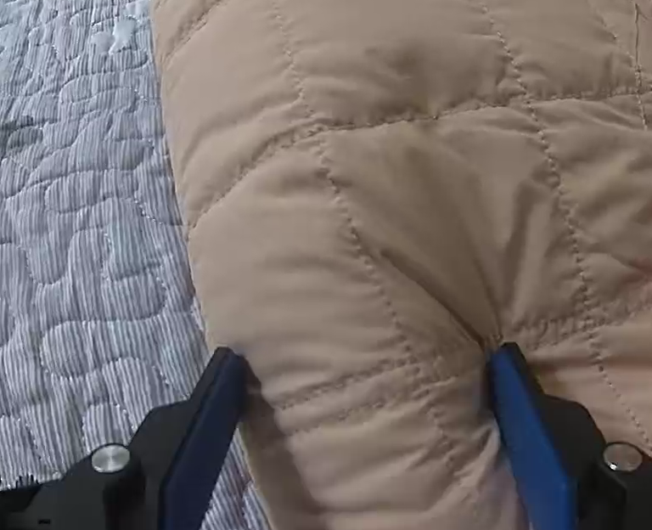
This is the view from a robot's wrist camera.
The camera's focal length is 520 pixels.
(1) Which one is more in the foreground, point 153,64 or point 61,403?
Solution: I'd say point 61,403.
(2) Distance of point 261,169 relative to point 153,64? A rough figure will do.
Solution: About 14 cm.
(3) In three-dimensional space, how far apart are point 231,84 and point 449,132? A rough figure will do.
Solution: About 6 cm apart.
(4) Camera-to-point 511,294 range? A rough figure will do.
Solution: 12 cm from the camera.
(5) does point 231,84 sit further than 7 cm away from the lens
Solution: yes
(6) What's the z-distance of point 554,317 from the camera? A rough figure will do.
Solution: Maybe 12 cm.
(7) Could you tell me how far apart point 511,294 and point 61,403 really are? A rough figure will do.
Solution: It's about 13 cm.
